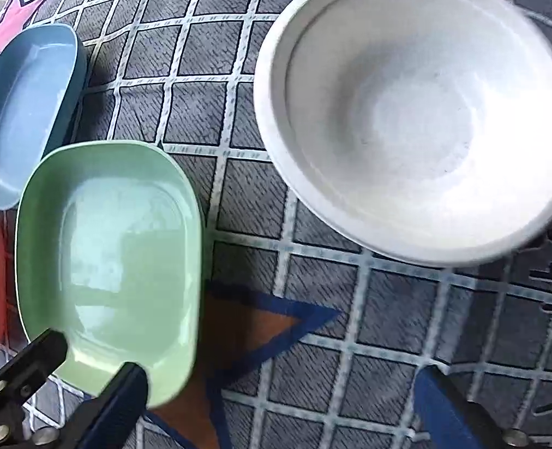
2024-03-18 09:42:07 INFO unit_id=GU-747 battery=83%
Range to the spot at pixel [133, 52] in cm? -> 19.6
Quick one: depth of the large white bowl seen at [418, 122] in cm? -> 14.1
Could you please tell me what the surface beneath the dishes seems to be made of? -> It seems to be made of woven fabric.
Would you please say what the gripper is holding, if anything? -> The gripper doesn't appear to be holding anything.
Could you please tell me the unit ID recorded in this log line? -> GU-747
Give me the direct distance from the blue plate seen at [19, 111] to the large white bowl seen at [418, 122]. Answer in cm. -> 30.2
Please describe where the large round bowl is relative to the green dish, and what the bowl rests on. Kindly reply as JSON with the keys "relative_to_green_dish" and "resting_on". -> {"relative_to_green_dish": "to the right of it", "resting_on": "dark checked cloth"}
